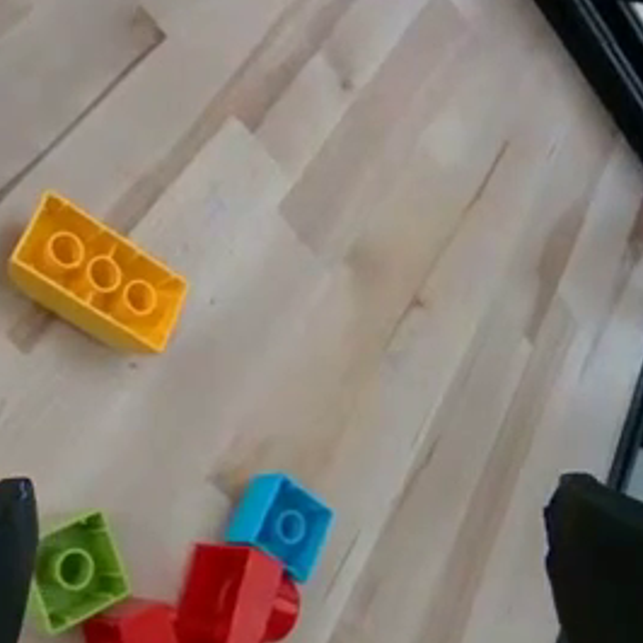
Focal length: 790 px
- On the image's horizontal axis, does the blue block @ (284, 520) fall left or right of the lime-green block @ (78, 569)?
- Right
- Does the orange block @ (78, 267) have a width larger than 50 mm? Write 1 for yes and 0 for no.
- 0
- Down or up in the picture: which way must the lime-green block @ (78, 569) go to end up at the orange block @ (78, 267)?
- Up
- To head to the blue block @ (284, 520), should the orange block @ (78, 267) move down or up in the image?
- Down
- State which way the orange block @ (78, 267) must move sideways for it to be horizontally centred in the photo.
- Right
